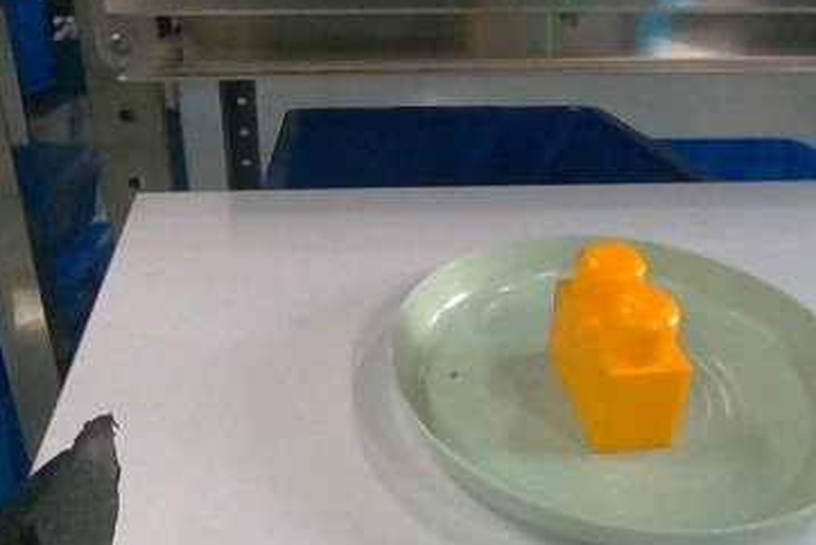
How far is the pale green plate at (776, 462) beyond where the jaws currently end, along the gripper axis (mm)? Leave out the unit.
174
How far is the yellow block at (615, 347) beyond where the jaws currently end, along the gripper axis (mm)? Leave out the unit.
188
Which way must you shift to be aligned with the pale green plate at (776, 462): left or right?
right
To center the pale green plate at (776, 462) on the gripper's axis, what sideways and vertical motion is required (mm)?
127 to the right, then 157 down
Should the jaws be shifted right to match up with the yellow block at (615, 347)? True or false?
true
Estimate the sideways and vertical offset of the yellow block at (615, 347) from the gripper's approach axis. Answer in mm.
66 to the right, then 115 down
